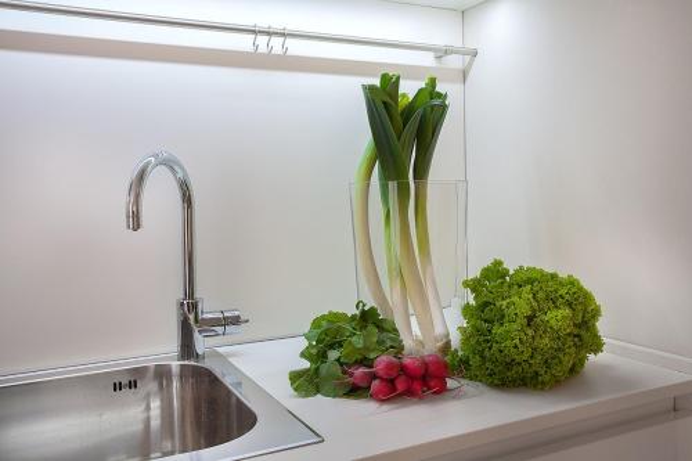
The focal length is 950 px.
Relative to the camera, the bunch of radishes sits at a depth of 1.36 metres.
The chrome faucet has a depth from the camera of 1.56 metres.
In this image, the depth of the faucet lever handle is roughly 1.57 metres.
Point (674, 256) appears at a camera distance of 1.48 metres.
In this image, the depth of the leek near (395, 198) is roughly 1.52 metres.
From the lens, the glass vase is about 1.53 metres away.
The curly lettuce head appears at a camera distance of 1.37 metres.
